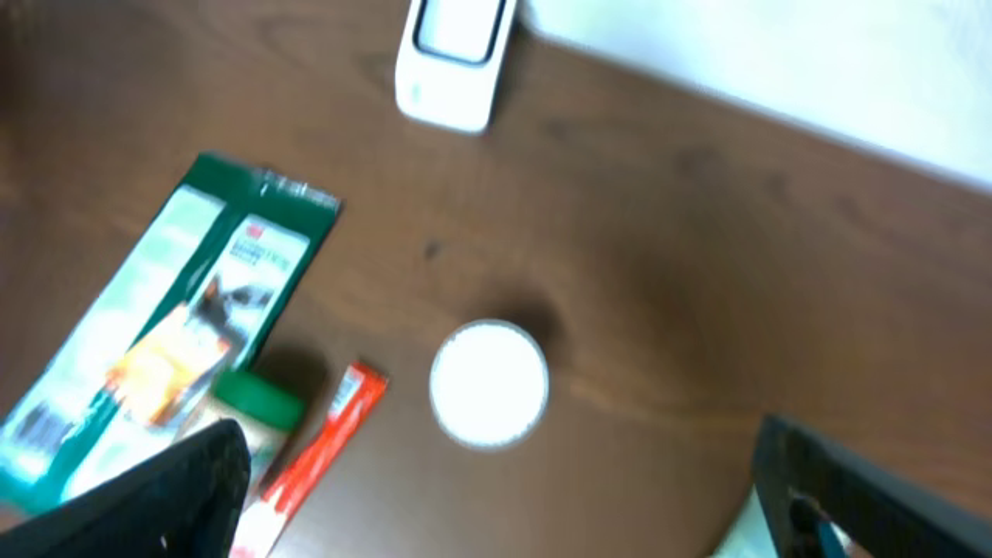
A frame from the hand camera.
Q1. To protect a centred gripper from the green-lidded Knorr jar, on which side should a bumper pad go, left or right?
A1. Left.

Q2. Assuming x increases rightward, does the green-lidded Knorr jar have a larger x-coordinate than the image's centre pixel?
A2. No.

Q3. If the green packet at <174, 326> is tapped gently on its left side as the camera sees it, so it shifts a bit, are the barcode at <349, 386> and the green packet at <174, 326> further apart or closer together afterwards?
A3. Closer together.

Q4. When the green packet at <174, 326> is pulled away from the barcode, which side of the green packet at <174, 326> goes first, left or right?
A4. Left.

